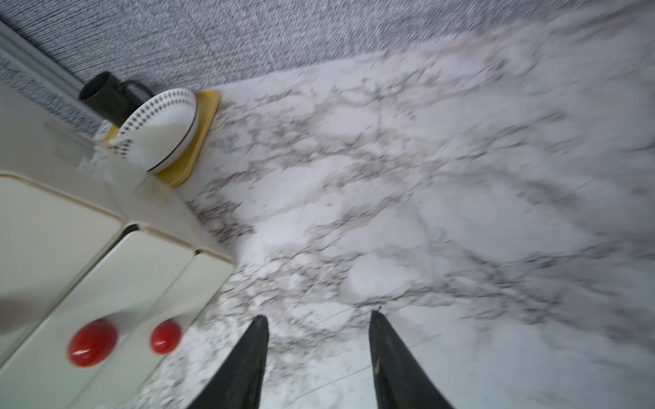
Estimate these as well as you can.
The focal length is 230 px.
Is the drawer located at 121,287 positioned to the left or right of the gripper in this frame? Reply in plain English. From what I can see, left.
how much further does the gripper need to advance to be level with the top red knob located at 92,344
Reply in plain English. 0.049 m ahead.
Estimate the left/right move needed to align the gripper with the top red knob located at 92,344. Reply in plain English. Roughly 0.180 m left for the top red knob located at 92,344.
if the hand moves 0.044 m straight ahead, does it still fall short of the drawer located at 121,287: Yes.
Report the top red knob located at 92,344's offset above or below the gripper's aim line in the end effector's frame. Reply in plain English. I'd say 0.089 m down.
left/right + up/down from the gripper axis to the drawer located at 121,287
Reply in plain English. The in-plane displacement from the gripper axis to the drawer located at 121,287 amounts to 0.170 m left and 0.063 m down.
